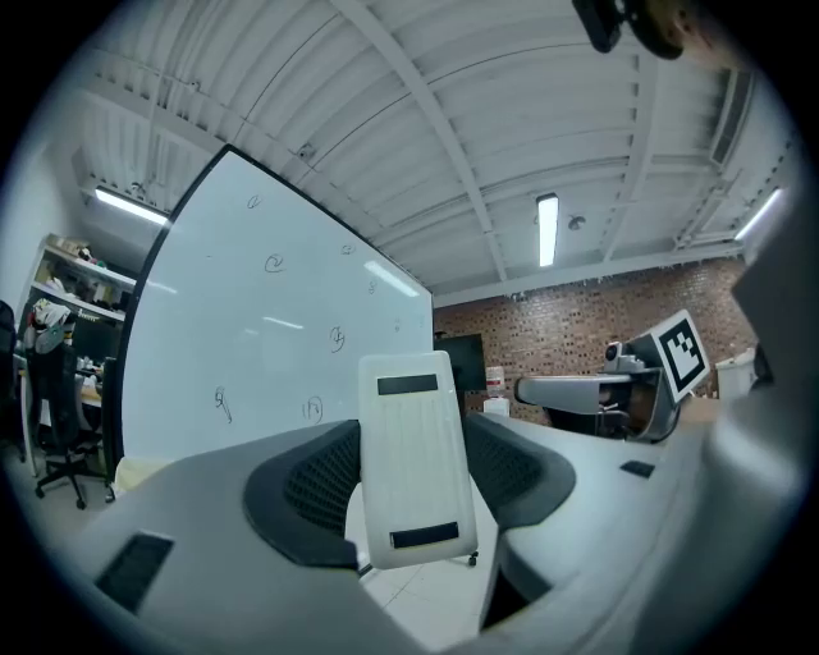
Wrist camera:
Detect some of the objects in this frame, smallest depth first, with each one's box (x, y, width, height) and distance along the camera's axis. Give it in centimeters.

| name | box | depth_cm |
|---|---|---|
| white container | [484, 398, 27, 19] | 227.2 |
| black monitor | [434, 334, 52, 57] | 234.9 |

